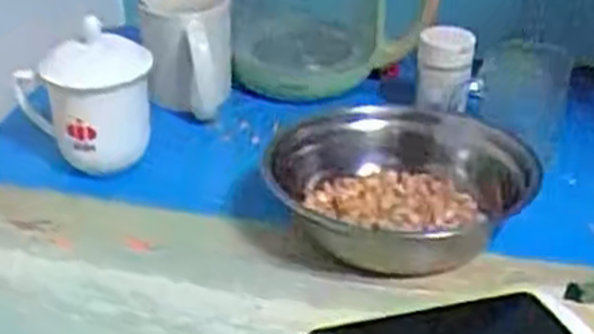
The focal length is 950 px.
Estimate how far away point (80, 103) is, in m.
0.715
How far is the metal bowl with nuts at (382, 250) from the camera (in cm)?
72.5
